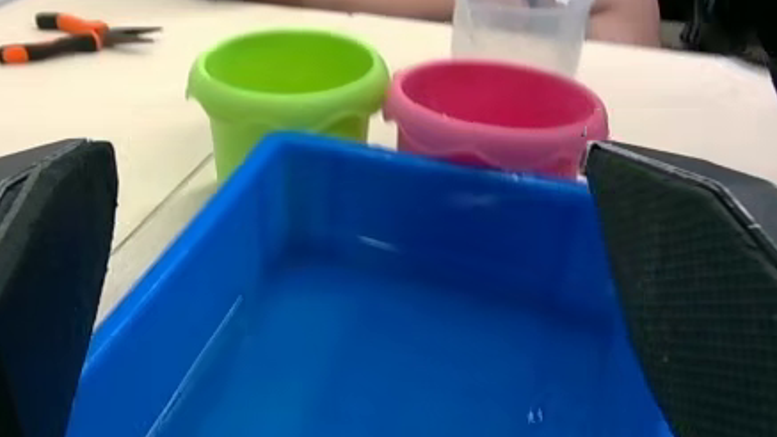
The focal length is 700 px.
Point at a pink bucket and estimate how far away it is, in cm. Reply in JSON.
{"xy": [544, 103], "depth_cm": 37.9}
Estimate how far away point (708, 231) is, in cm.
7.0
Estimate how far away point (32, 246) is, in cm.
6.6
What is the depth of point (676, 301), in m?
0.076
